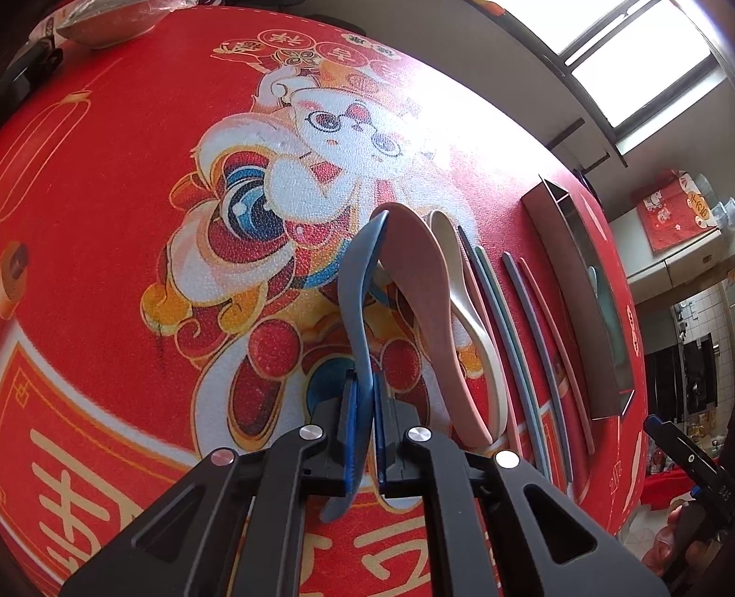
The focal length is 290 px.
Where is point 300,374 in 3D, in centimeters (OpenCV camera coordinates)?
(-3.0, 3.3, 12.2)

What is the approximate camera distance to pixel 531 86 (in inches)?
33.44

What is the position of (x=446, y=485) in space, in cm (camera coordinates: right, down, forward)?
(1.9, 4.4, 5.5)

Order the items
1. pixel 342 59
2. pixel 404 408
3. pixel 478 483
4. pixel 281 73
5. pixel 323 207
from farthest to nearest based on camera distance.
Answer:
pixel 342 59 → pixel 281 73 → pixel 323 207 → pixel 404 408 → pixel 478 483

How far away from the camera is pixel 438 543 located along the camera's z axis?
0.040 meters

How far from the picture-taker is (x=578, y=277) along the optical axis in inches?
9.28

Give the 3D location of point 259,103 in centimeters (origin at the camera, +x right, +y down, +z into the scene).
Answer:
(-8.1, -14.8, 16.9)

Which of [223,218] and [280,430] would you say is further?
[223,218]

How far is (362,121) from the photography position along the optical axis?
209 millimetres

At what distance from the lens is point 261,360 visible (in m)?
0.116

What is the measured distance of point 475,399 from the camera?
0.159m

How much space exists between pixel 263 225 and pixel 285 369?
74mm

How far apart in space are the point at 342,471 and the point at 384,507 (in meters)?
0.075

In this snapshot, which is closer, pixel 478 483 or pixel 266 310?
pixel 478 483

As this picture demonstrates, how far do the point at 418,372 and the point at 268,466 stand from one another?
0.102 metres

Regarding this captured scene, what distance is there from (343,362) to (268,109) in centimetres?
18.6

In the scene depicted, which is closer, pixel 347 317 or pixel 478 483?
pixel 478 483

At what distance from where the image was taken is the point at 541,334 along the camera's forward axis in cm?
20.3

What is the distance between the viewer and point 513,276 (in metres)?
0.214

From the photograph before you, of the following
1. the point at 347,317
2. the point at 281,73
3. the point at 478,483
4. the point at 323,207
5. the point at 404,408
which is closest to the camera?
the point at 478,483

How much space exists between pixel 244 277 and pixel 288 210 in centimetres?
4.7

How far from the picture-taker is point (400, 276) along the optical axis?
153 millimetres

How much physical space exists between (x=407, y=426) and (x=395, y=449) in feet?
0.037
